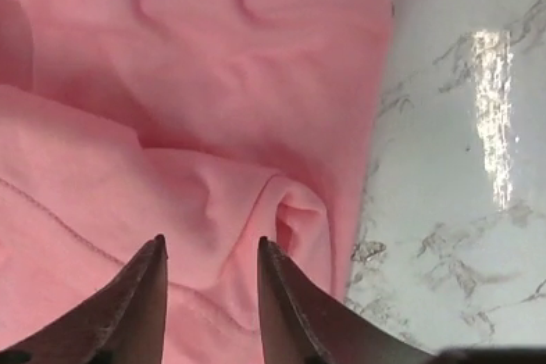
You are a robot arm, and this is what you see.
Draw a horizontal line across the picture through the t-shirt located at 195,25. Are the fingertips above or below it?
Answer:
Below
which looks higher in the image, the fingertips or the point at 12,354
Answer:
The fingertips
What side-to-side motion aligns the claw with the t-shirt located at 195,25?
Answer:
Left: 0.5 cm
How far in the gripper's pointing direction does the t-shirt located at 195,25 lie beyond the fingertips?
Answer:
About 6.7 cm
